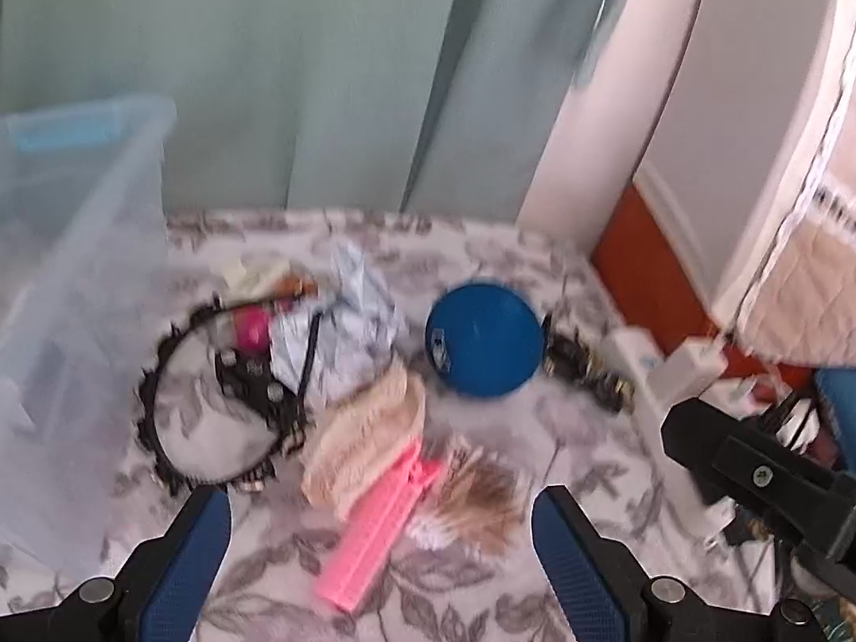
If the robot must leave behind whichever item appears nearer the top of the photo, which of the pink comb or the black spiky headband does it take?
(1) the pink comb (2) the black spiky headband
1

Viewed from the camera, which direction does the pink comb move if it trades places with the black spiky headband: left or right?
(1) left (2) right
1

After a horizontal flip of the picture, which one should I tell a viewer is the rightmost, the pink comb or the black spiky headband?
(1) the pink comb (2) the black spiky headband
2

